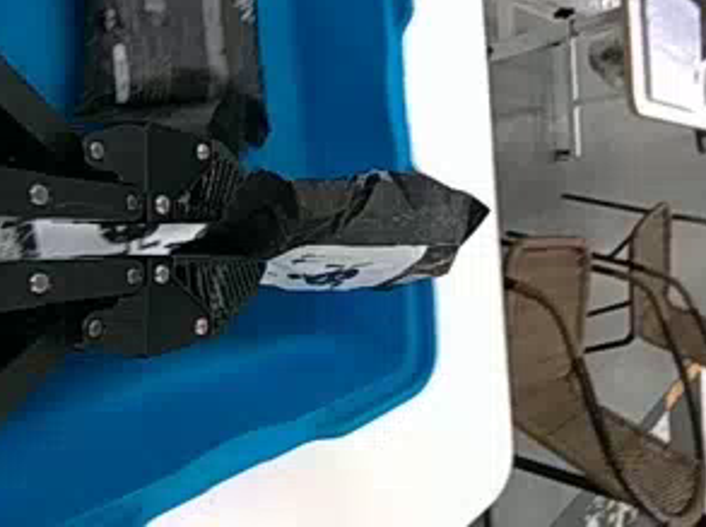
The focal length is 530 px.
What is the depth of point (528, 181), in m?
2.019
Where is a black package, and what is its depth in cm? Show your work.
Pixel: (172, 49)
Endpoints: (87, 51), (259, 51)
Apparent size = 259 - 87 = 172 px
Actual size ≈ 7.1 cm
Depth = focal length · actual size / apparent size = 530 · 7.1 / 172 = 21.9 cm
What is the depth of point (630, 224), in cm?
282.6
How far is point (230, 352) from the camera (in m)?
0.282
